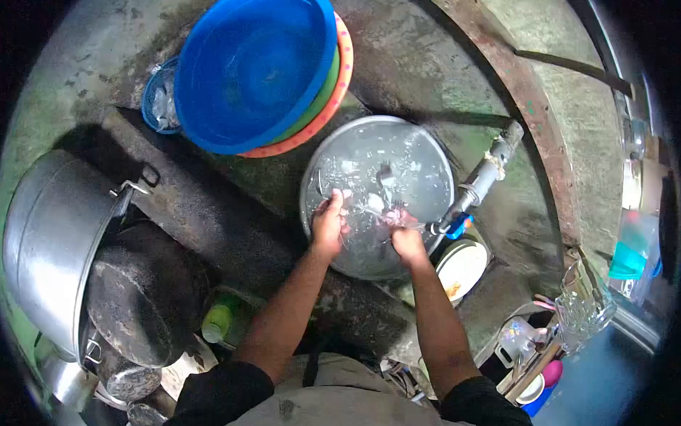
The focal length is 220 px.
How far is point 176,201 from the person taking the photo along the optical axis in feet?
1.13

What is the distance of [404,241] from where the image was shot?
43.6cm

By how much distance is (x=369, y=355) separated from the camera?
515 millimetres

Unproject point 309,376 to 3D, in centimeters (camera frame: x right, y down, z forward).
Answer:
(-5.3, 28.1, 30.8)

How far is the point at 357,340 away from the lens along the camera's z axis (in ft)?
1.64

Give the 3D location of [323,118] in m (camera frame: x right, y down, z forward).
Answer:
(-0.026, -0.146, 0.322)

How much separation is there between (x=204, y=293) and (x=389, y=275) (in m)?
0.44

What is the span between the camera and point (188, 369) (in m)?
0.35

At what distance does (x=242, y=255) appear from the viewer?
0.41 metres

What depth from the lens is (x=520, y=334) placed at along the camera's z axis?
1.735 feet

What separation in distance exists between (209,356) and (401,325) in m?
0.54

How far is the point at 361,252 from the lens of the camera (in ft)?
1.63

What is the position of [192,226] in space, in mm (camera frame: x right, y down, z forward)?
(-285, 22, 361)

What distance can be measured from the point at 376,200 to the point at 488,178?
0.940 feet

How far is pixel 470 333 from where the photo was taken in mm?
761

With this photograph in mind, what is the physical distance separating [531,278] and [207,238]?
1.06 m
